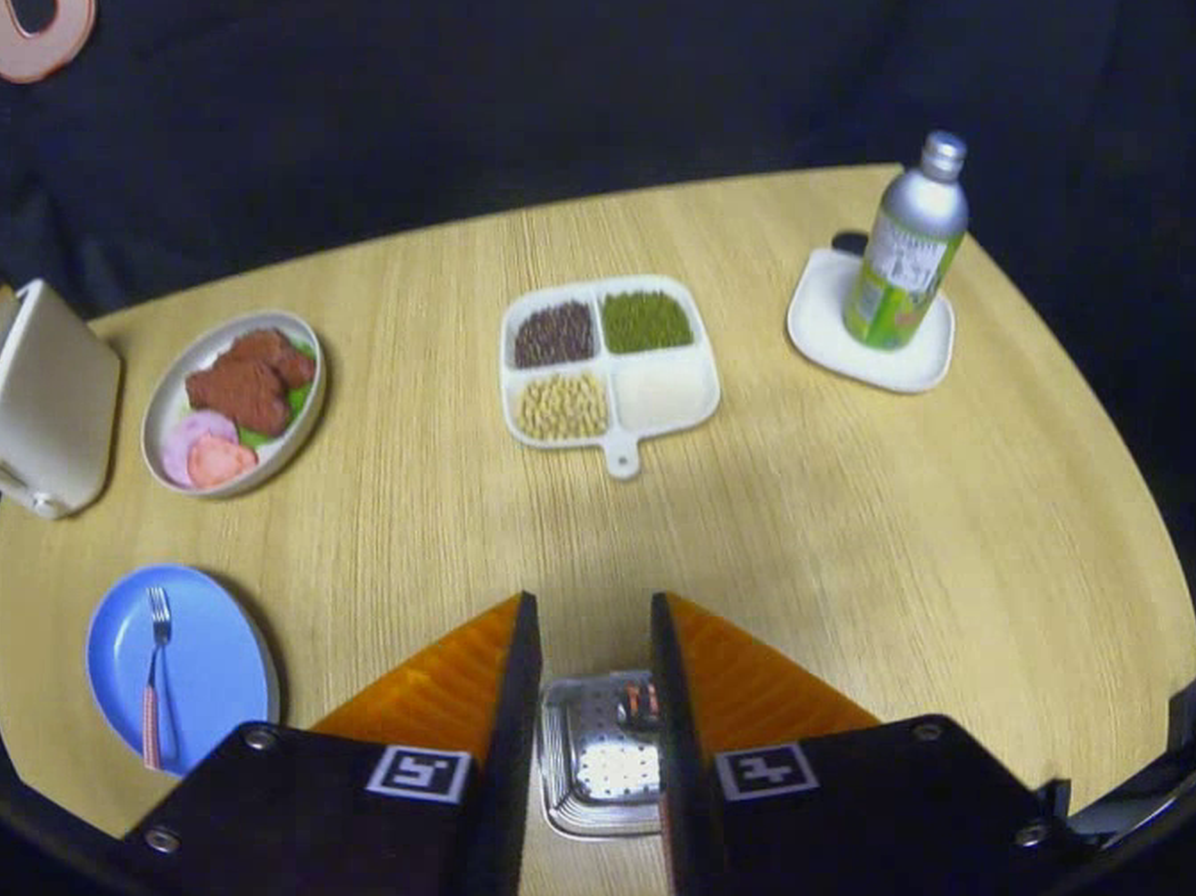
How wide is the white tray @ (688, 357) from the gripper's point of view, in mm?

About 156 mm, judging by the image.

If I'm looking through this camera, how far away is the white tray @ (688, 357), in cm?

Roughly 42.4 cm from the viewpoint.

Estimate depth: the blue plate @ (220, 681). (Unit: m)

Roughly 0.284 m.

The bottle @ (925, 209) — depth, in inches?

That's 11.7 in.

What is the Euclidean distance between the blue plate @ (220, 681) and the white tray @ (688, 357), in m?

Just about 0.440 m.

